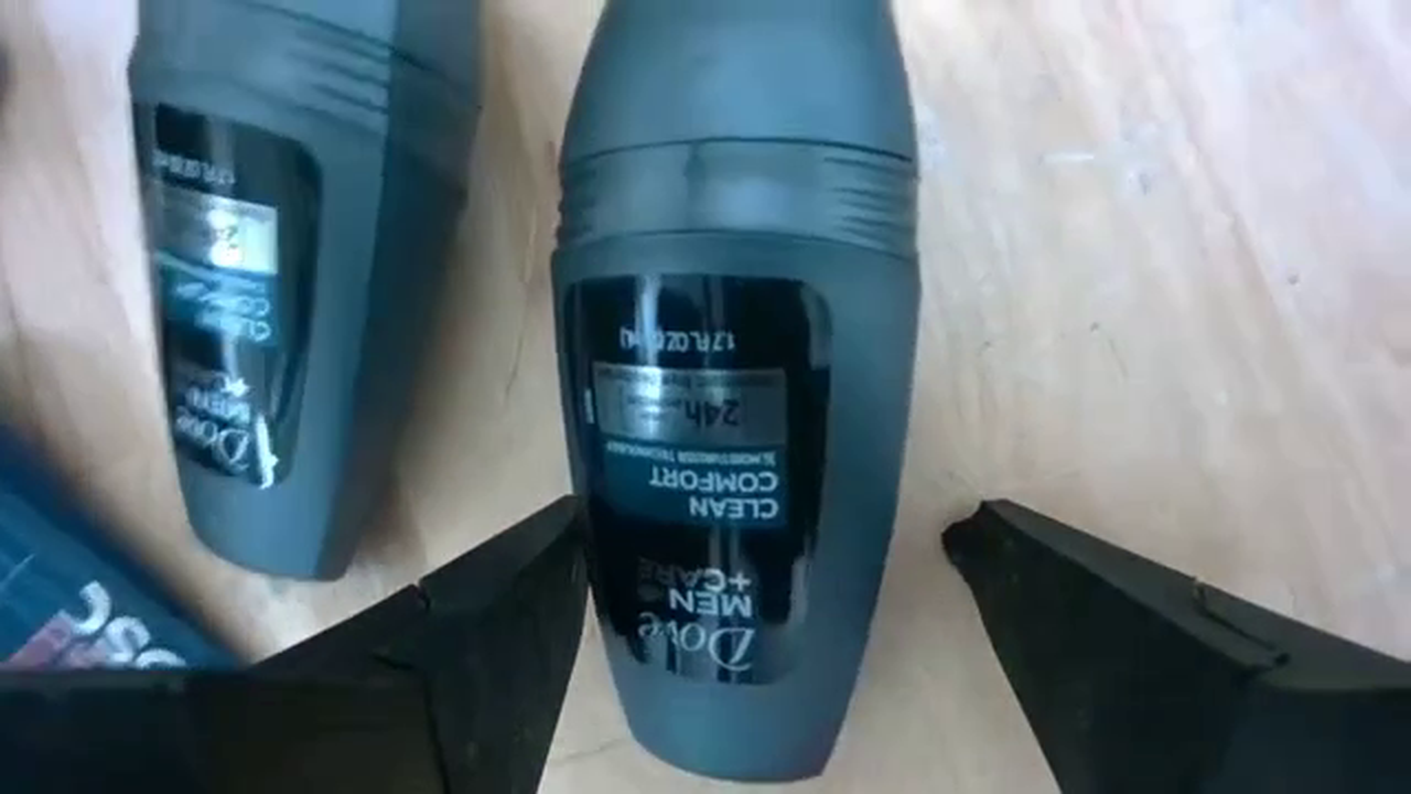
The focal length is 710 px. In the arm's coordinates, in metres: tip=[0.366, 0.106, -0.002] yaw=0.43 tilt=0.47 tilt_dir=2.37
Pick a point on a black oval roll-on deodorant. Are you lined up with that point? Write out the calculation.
Black oval roll-on deodorant: pixel (739, 376)
Going straight down, the gripper lands at: (778, 523)
Error right in the image ≈ -0.001 m
Error up in the image ≈ 0.019 m
Image right, in the arm's axes = (cos(yaw), sin(yaw)) = (cos(0.43), sin(0.43)) = (0.909, 0.417)
Image up, in the arm's axes = (-sin(yaw), cos(yaw)) = (-0.417, 0.909)
Move = error right × image right + error up × image up = -0.001 × (0.909, 0.417) + 0.019 × (-0.417, 0.909) = (-0.009, 0.017) m
Target = tip + move = (0.366, 0.106) + (-0.009, 0.017) = (0.357, 0.123) m
Distance to move = √((-0.009)² + 0.017²) = 0.019 m
Lined up (within 0.02 m)? 0.019 < 0.02, so yes
